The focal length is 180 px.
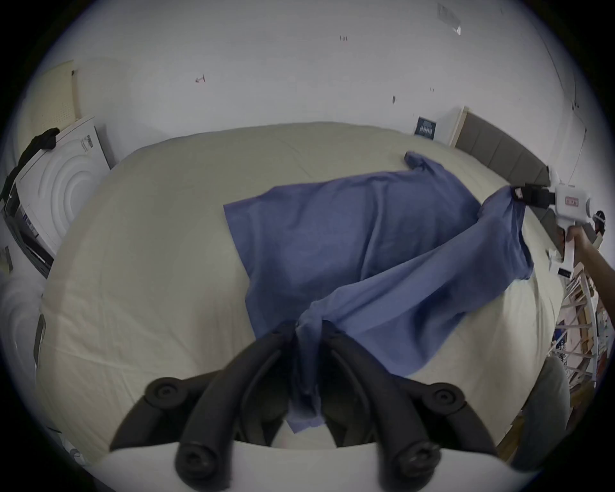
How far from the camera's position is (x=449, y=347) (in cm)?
15.4

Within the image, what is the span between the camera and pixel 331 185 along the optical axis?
0.995 feet

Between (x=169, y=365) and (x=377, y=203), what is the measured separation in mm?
364

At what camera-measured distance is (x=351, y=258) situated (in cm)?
22.6

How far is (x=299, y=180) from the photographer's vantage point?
0.342 meters

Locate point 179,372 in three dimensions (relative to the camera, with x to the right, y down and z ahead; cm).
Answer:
(-13.3, 13.0, 12.6)

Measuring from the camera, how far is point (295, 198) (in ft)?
0.910

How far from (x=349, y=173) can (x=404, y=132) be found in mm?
895

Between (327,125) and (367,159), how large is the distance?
0.380 metres

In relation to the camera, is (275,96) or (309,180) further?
(275,96)

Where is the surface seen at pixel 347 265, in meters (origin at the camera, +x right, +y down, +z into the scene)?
(0.048, 0.023, 0.219)

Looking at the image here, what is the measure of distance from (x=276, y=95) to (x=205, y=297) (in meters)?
0.879

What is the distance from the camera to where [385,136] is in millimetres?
660

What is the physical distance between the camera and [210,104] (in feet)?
1.922

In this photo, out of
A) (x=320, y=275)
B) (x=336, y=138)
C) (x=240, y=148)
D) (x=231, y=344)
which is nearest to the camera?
(x=231, y=344)

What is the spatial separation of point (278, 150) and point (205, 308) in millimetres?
427

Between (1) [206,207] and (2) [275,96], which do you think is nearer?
(1) [206,207]

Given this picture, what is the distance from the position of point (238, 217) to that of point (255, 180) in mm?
120

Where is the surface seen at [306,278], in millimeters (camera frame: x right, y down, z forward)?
(-2, 36, 205)

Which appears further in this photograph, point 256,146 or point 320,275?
point 256,146

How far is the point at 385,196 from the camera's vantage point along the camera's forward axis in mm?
297

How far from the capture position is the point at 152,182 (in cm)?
34.0

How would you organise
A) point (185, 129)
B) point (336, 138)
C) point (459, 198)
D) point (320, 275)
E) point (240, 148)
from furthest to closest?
point (185, 129) → point (336, 138) → point (240, 148) → point (459, 198) → point (320, 275)
